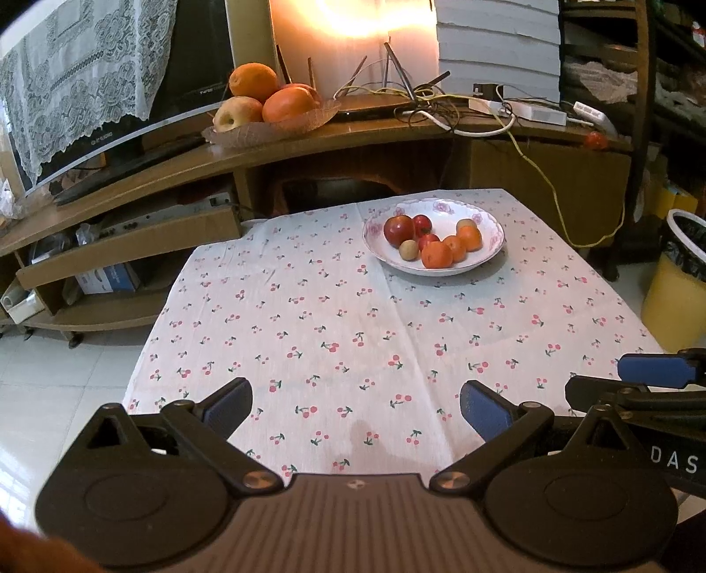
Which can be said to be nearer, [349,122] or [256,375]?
[256,375]

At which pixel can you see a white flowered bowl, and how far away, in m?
[486, 223], 0.419 m

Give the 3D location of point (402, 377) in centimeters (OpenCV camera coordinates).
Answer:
(4.2, 6.4, 28.7)

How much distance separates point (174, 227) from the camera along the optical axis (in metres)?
0.50

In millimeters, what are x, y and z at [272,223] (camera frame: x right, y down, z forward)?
(-140, -139, 532)

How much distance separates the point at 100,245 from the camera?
0.50 meters

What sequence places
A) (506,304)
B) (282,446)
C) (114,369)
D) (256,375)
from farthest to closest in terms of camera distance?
1. (114,369)
2. (506,304)
3. (256,375)
4. (282,446)

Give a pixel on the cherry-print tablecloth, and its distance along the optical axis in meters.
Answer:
(318, 309), 0.369 meters

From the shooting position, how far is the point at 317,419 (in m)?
0.26

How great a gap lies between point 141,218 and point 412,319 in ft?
1.77

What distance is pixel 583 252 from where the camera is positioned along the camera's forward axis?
2.383 feet

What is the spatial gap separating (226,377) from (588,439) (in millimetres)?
306

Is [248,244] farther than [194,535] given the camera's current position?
Yes

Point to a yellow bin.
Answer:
[675, 300]

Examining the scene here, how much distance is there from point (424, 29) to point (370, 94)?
29.5 centimetres

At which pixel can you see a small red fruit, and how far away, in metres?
(596, 140), 0.473 metres

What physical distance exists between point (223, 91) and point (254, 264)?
439 millimetres

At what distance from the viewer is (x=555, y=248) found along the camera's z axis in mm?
399

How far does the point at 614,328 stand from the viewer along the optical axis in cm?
27.8

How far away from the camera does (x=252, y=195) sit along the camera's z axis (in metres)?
0.54

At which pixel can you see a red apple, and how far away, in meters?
(398, 229), 0.406 meters

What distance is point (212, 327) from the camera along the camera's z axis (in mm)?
360
